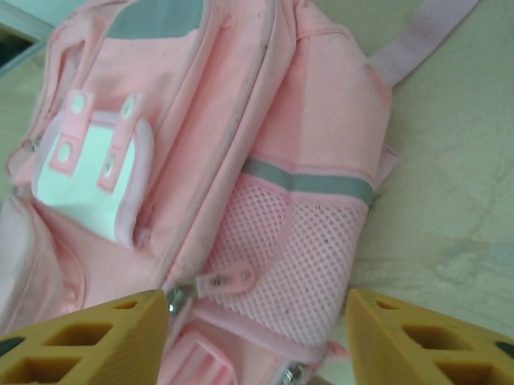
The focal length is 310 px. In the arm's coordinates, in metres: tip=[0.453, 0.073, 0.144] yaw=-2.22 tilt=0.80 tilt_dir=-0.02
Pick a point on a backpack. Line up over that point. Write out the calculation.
Backpack: at (202, 160)
Spot straight below the gripper: (327, 287)
Gap right in the picture ≈ -0.053 m
Gap up in the picture ≈ 0.061 m
Picture right, in the arm's axes = (cos(yaw), sin(yaw)) = (cos(-2.22), sin(-2.22)) = (-0.605, -0.797)
Picture up, in the arm's axes = (-sin(yaw), cos(yaw)) = (0.797, -0.605)
Move = gap right × picture right + gap up × picture up = -0.053 × (-0.605, -0.797) + 0.061 × (0.797, -0.605) = (0.081, 0.005) m
Goal = tip + move = (0.453, 0.073) + (0.081, 0.005) = (0.534, 0.078) m
Length of the move = √(0.081² + 0.005²) = 0.081 m
Lined up before moving (within 0.02 m)? 0.081 ≥ 0.02, so no
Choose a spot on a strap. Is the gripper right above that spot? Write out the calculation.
Strap: at (434, 20)
Spot straight below the gripper: (327, 287)
Gap right in the picture ≈ 0.054 m
Gap up in the picture ≈ 0.154 m
Picture right, in the arm's axes = (cos(yaw), sin(yaw)) = (cos(-2.22), sin(-2.22)) = (-0.605, -0.797)
Picture up, in the arm's axes = (-sin(yaw), cos(yaw)) = (0.797, -0.605)
Move = gap right × picture right + gap up × picture up = 0.054 × (-0.605, -0.797) + 0.154 × (0.797, -0.605) = (0.090, -0.136) m
Goal = tip + move = (0.453, 0.073) + (0.090, -0.136) = (0.543, -0.063) m
Length of the move = √(0.090² + (-0.136)²) = 0.163 m
Lined up (within 0.02 m)? 0.163 ≥ 0.02, so no
